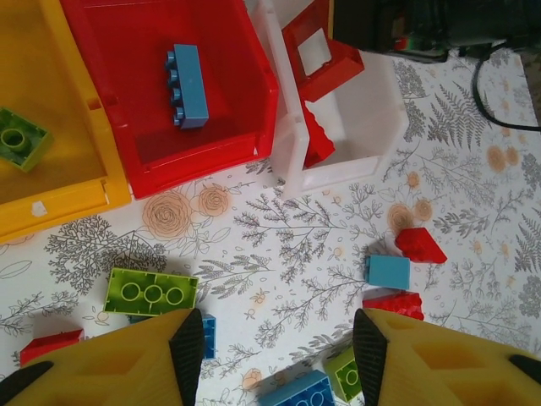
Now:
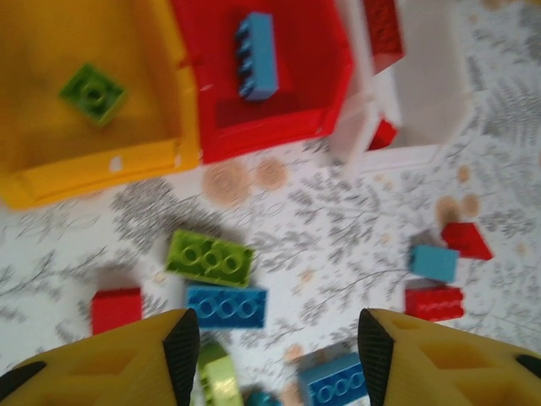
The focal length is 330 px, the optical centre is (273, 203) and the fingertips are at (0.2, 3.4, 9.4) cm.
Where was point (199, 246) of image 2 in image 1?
[140, 281]
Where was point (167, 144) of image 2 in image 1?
[93, 183]
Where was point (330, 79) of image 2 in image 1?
[259, 104]
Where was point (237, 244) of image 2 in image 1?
[182, 274]
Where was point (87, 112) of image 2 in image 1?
[9, 158]
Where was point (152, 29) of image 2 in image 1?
[66, 71]
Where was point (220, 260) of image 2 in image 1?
[163, 292]
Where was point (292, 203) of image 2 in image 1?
[237, 227]
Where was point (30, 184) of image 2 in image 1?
out of view
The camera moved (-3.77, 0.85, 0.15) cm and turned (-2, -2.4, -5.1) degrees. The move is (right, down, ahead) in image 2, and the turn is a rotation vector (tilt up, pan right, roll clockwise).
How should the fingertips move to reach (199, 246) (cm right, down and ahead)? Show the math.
Match in image 1: (140, 281)
Lens distortion: small
Without the rotation = (140, 281) rotated by (2, 2.4, 5.1) degrees = (151, 257)
Parallax in x = 151 - 199 = -48 px
Pixels from centre = 151 - 273 = -122 px
Depth = (focal length · move right - pixels from centre · move ahead) / parallax = (330 · (-3.77) - (-122) · 0.15) / (-48) = (-1244.1 - (-18.3)) / (-48) = -1225.8 / (-48) = 25.5 cm
Right of the camera = (x - centre x) · depth / focal length = (199 - 273) · 25.5 / 330 = -5.7 cm
Down from the camera = (y - centre y) · depth / focal length = (246 - 203) · 25.5 / 330 = 3.3 cm
Offset = (right, down, depth) - fingertips = (-5.7, 3.3, 25.5) - (0.2, 3.4, 9.4) = (-5.9, -0.1, 16.1) cm
Is that point where the fingertips would close? no
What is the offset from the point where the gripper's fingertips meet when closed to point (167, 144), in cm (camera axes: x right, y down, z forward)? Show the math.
Match in image 1: (93, 183)
Lens distortion: small
Without the rotation = (93, 183) rotated by (2, 2.4, 5.1) degrees = (113, 157)
Parallax in x = 113 - 167 = -54 px
Pixels from centre = 113 - 273 = -160 px
Depth = (focal length · move right - pixels from centre · move ahead) / parallax = (330 · (-3.77) - (-160) · 0.15) / (-54) = (-1244.1 - (-24)) / (-54) = -1220.1 / (-54) = 22.6 cm
Right of the camera = (x - centre x) · depth / focal length = (167 - 273) · 22.6 / 330 = -7.3 cm
Down from the camera = (y - centre y) · depth / focal length = (144 - 203) · 22.6 / 330 = -4.0 cm
Offset = (right, down, depth) - fingertips = (-7.3, -4.0, 22.6) - (0.2, 3.4, 9.4) = (-7.5, -7.4, 13.2) cm
Is that point where the fingertips would close? no
